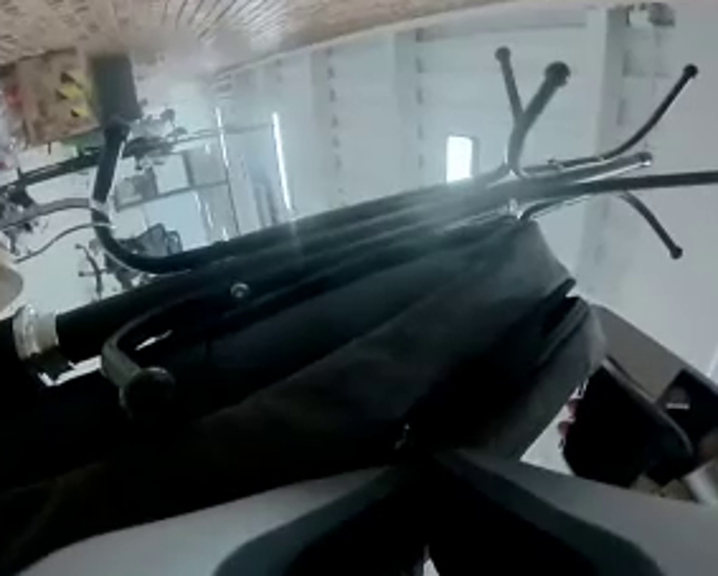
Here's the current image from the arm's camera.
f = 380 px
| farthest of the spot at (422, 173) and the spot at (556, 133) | The spot at (422, 173) |
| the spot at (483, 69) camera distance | 2.09 m |
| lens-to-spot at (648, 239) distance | 1.34 m |
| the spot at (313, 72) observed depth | 3.55 m |
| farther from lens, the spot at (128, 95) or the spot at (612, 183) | The spot at (128, 95) |
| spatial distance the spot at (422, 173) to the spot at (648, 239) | 1.92 m |
